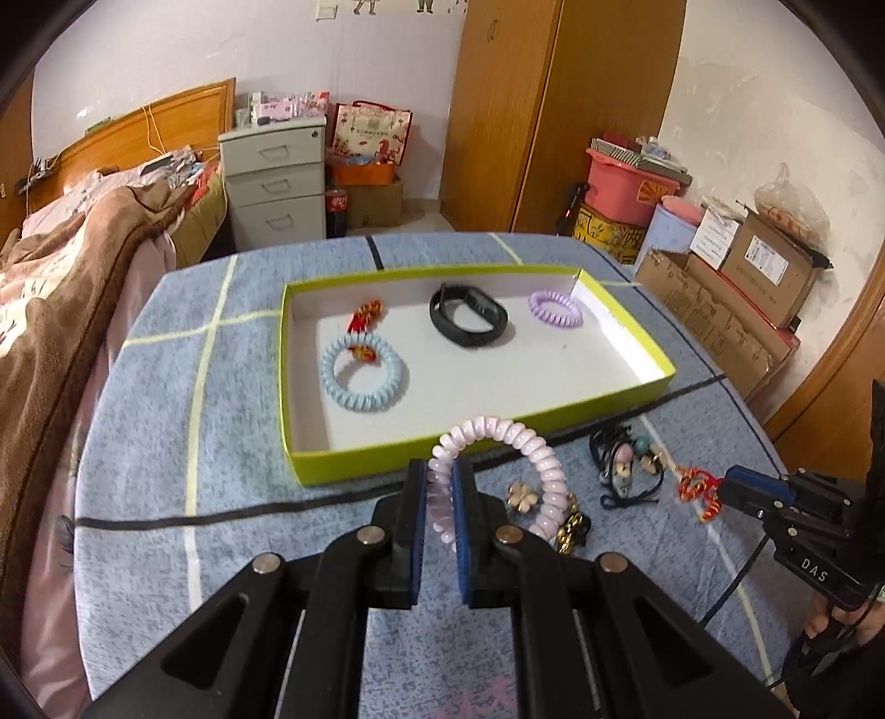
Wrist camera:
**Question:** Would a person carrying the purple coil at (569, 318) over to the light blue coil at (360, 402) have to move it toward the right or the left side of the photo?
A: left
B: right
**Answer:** A: left

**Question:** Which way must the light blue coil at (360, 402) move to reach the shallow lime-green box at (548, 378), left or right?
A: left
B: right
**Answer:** B: right

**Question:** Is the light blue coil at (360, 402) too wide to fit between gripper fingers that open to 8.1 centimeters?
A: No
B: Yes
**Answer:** A: No

